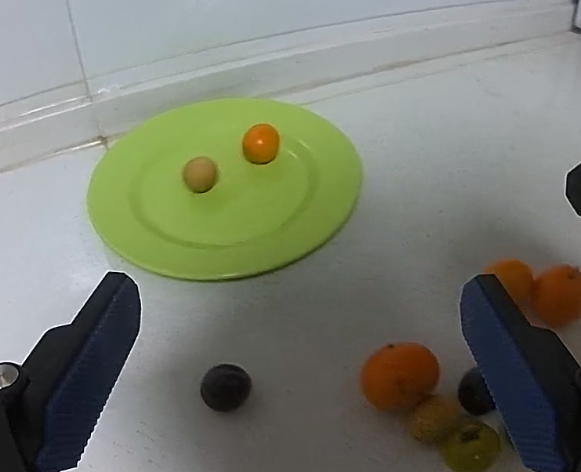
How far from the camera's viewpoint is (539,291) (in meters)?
0.28

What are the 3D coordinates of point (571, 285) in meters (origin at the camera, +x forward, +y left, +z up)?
(0.264, -0.174, -0.038)

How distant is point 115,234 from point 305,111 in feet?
0.68

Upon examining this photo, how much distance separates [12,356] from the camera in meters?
0.28

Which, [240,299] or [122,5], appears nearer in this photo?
[240,299]

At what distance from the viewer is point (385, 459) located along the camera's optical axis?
23.5 cm

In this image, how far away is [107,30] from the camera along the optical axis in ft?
1.27

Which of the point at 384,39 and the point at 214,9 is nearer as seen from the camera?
the point at 214,9

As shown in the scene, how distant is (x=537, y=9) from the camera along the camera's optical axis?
0.58 metres

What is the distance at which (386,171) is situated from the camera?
401 mm

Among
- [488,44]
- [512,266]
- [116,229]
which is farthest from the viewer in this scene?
[488,44]

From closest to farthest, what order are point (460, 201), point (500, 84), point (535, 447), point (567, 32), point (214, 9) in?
point (535, 447) < point (460, 201) < point (214, 9) < point (500, 84) < point (567, 32)

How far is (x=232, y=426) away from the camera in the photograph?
0.828 ft

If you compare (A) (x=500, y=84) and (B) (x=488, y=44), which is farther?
(B) (x=488, y=44)

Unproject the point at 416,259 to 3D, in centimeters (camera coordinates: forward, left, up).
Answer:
(33.2, -8.8, -1.8)

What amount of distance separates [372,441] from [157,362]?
0.13 metres

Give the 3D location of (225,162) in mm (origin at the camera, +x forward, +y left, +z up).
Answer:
(407, 56, 62)

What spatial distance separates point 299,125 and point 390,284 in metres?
0.18

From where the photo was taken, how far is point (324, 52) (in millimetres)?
487

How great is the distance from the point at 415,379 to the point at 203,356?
0.412 ft

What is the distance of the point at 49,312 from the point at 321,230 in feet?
0.65

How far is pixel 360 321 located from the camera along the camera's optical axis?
0.30 metres

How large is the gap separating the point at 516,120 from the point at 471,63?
0.14 m
